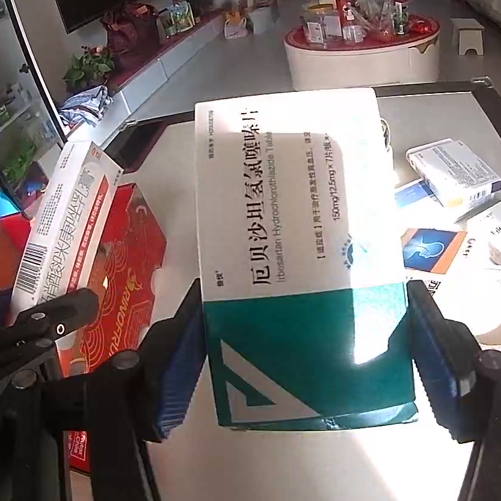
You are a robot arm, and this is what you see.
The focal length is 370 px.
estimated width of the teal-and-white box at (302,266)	5.8 cm
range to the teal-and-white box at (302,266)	10.3 cm
